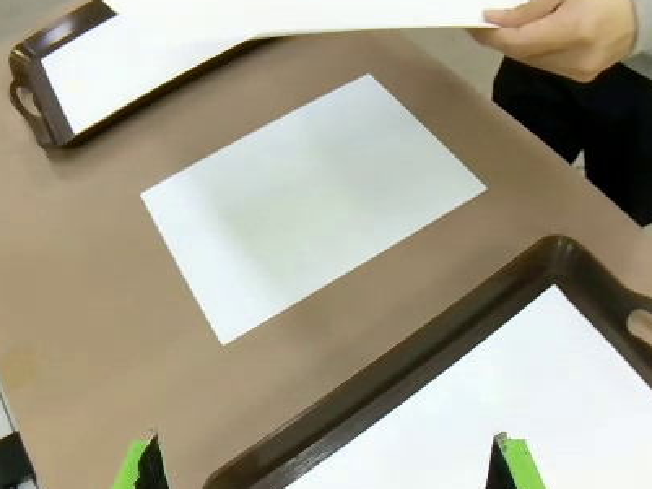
Q: Scanning this image left to right, as in English, would you reach the oval handle cutout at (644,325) before or after the centre?
A: after
Q: Does the oval handle cutout come before or after the image centre in a right-to-left scan?
A: before
